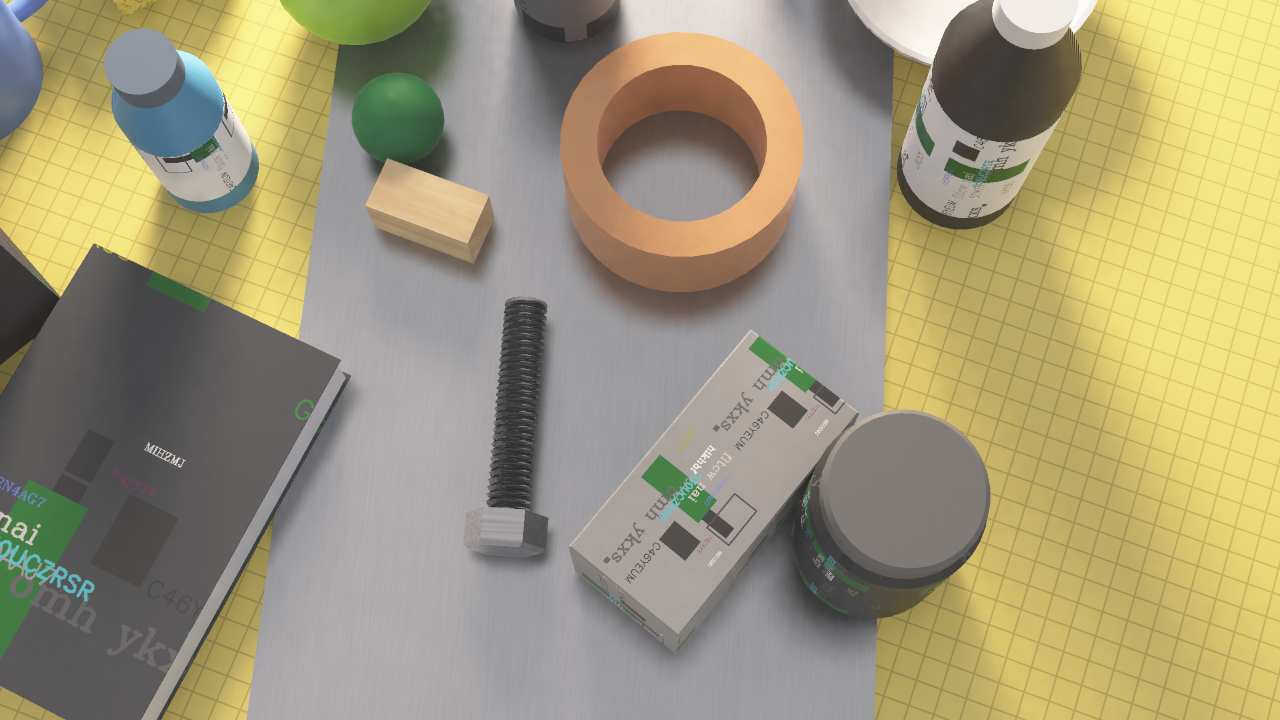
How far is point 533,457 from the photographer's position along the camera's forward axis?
711mm

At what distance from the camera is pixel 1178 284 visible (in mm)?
751

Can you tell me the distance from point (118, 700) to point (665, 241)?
0.30 m

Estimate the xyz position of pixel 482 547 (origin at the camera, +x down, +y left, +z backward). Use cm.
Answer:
(8.1, 6.8, -69.5)

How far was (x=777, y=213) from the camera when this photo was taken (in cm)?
70.9

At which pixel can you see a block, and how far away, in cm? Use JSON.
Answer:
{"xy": [430, 210], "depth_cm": 73.3}

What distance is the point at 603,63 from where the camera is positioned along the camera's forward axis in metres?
0.73

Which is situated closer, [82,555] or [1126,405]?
[82,555]

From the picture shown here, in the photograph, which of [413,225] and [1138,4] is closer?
[413,225]

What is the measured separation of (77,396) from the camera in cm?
71.0

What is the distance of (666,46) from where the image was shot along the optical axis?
73.3 cm

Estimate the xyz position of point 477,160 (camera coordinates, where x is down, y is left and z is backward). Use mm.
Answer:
(-95, 77, -769)

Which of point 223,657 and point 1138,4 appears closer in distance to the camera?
point 223,657

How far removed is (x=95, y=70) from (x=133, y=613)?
273 millimetres

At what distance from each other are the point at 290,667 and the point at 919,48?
1.336ft

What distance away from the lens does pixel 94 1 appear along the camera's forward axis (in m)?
0.80

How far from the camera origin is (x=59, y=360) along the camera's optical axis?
0.71m

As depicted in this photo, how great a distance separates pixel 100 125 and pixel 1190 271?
52.2cm
